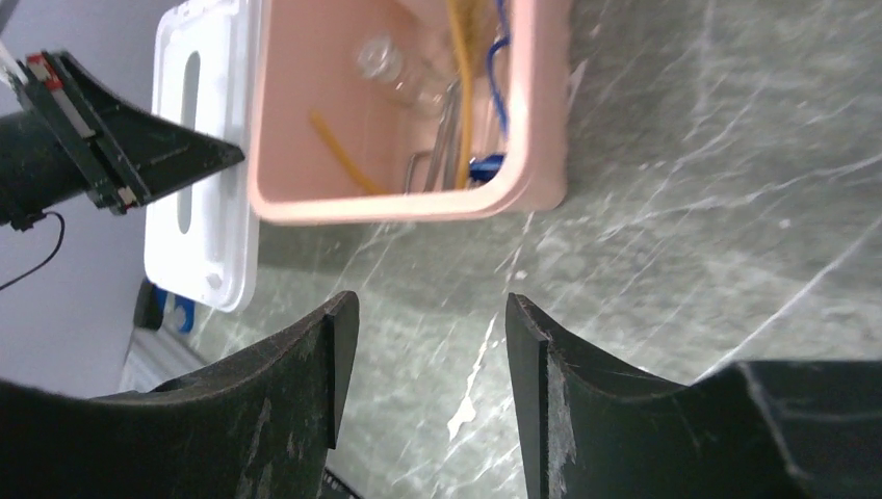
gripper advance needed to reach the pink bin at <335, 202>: 11.4cm
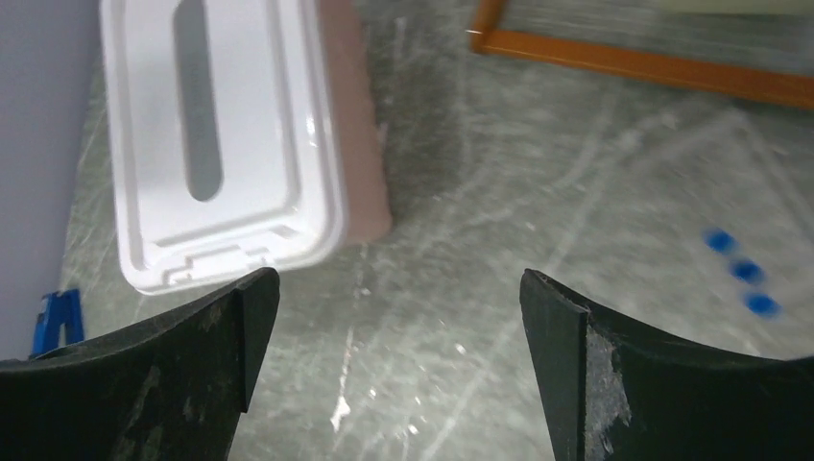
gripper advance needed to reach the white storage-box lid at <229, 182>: 13.9cm
